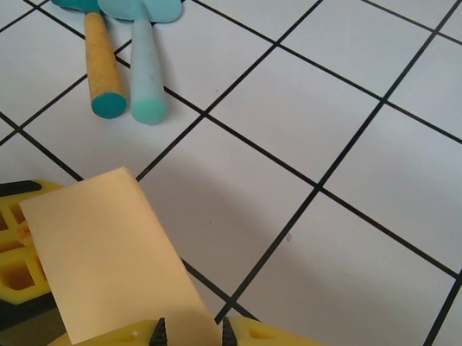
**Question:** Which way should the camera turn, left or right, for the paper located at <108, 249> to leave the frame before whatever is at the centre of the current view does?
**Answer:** right

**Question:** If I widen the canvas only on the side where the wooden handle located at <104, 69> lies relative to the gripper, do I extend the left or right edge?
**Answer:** left

